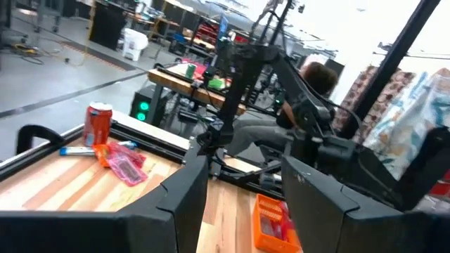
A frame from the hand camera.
- Quick check: width of the pink-red candy packet near x=130, y=174? (in inches) Return JSON.
- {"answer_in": 2.2}
- how long is the pink-red candy packet near x=130, y=174 actually, not in the image
(in inches) Return JSON.
- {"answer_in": 4.3}
- Between the pink-red candy packet near x=130, y=174 and the orange packet near x=100, y=148, how far is it? (in inches) Return JSON.
- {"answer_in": 4.6}
